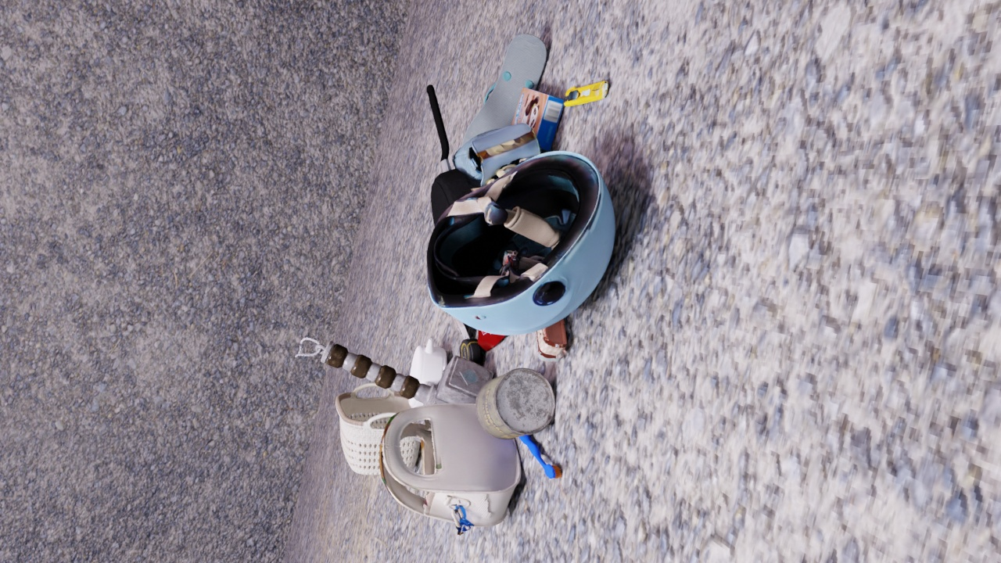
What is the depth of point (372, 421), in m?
1.49
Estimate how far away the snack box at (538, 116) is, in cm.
123.1
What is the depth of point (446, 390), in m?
1.18
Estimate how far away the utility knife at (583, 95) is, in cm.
108.2
